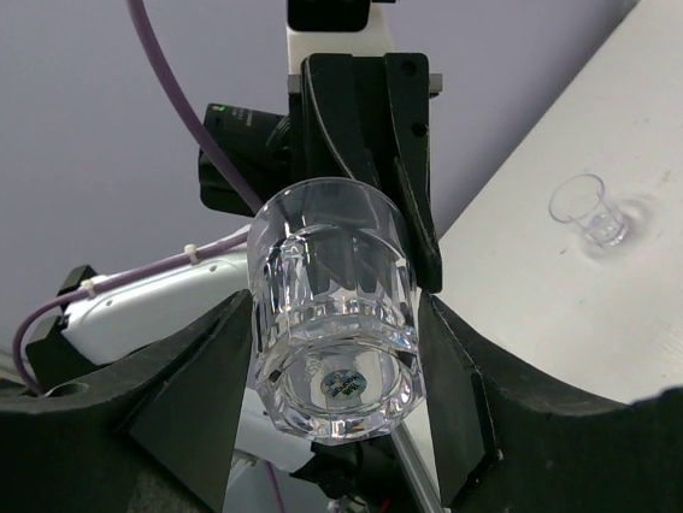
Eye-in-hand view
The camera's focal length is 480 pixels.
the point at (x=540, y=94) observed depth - 772 millimeters.
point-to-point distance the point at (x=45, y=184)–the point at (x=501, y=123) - 707 millimeters.
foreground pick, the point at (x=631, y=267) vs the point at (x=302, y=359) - The point at (x=302, y=359).
